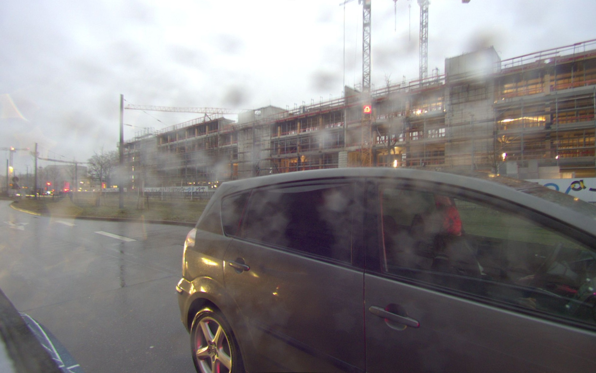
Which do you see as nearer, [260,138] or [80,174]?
[80,174]

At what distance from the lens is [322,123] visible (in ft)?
187

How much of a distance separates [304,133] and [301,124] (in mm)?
9716

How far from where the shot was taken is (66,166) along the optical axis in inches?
1447

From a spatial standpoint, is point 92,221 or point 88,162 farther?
point 88,162

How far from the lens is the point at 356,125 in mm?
51684

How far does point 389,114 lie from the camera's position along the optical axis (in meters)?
10.4

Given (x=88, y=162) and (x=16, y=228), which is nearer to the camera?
(x=16, y=228)

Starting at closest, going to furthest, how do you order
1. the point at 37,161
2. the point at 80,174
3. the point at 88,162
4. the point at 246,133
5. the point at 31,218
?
the point at 31,218, the point at 88,162, the point at 80,174, the point at 37,161, the point at 246,133

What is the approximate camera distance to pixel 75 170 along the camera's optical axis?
37.3m

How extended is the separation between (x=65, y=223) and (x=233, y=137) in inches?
2461

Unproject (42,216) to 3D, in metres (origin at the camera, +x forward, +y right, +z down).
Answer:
(17.72, -14.34, 1.72)

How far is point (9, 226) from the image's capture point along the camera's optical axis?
13092 mm

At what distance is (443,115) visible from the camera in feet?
140

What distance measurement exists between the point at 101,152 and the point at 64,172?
34.7ft

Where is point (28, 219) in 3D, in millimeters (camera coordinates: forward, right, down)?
(16432, -14049, 1743)

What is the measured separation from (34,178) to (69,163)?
2500cm

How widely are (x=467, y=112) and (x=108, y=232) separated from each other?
142 feet

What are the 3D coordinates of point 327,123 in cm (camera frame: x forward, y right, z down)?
(6400, 717, -1248)

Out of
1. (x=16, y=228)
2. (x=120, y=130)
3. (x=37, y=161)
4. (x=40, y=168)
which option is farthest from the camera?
(x=37, y=161)

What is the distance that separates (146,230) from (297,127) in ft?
169

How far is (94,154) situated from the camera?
30.1 meters

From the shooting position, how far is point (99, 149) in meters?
30.3
